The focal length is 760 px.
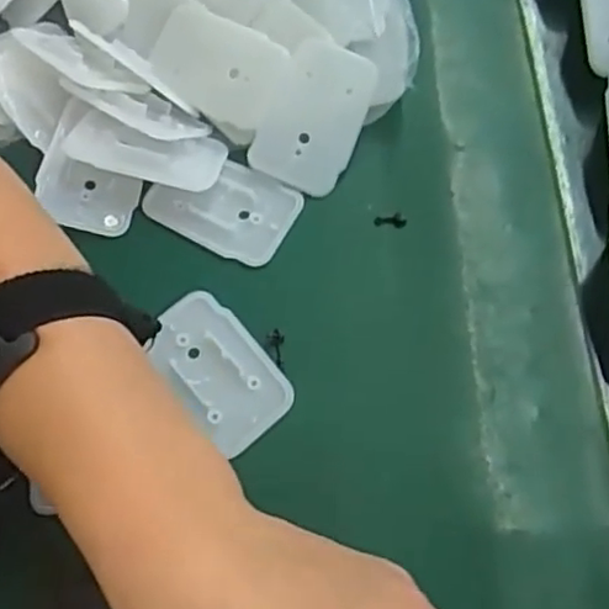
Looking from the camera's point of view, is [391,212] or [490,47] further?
[490,47]

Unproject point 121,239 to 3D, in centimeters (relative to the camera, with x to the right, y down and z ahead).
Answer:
(-8.5, -3.0, 35.6)

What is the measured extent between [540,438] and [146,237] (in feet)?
0.64

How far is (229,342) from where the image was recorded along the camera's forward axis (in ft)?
1.08

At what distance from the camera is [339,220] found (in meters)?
0.35

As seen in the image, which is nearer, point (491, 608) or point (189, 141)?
point (491, 608)

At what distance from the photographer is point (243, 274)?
13.44 inches

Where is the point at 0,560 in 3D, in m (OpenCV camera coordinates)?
(-0.112, 0.095, 0.292)

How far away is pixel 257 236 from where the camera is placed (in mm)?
347

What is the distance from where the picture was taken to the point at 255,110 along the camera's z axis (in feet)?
1.16

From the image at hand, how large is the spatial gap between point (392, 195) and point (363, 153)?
0.03 meters

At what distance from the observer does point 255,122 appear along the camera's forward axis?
35.4 cm

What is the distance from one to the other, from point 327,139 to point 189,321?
105 millimetres

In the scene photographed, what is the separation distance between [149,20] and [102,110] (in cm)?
5.8

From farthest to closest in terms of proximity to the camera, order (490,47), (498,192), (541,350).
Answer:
1. (490,47)
2. (498,192)
3. (541,350)

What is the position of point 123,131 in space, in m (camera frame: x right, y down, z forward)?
(-0.082, -0.079, 0.349)

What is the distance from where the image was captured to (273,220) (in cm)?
34.8

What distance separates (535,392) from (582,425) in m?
0.02

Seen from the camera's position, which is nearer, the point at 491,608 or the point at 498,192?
the point at 491,608

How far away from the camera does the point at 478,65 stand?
38.0 cm

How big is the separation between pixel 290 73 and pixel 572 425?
0.649 ft

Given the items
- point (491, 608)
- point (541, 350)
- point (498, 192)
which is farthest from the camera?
point (498, 192)

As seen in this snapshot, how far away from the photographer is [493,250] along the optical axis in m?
0.33
